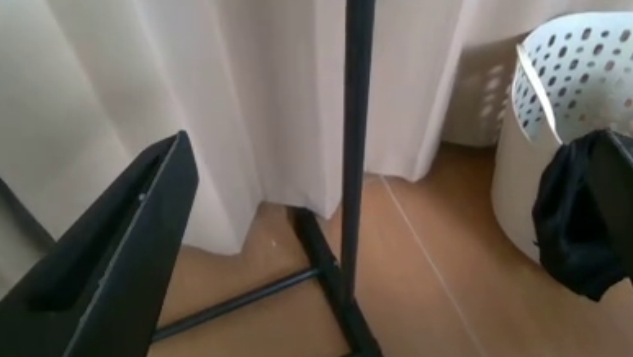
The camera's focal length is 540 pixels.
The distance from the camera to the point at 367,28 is 42 centimetres.
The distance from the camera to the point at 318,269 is 95 centimetres.
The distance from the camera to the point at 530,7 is 80 centimetres.
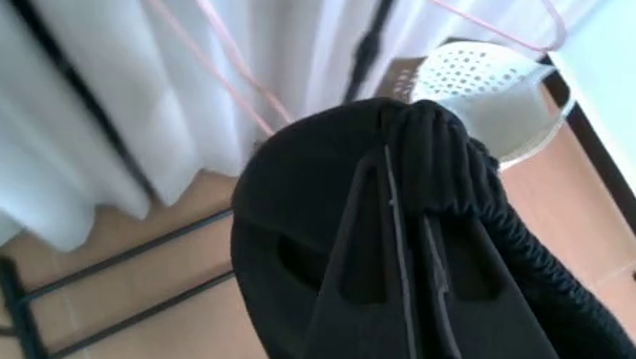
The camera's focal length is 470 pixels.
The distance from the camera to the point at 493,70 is 138 centimetres.
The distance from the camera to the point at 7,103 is 81 centimetres.
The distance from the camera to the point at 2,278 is 124 centimetres.
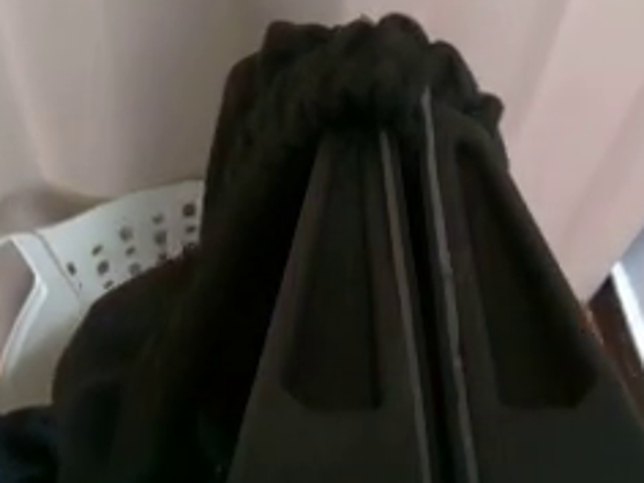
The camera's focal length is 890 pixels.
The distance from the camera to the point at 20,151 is 86 centimetres.
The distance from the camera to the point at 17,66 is 77 centimetres.
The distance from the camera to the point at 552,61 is 77 centimetres.
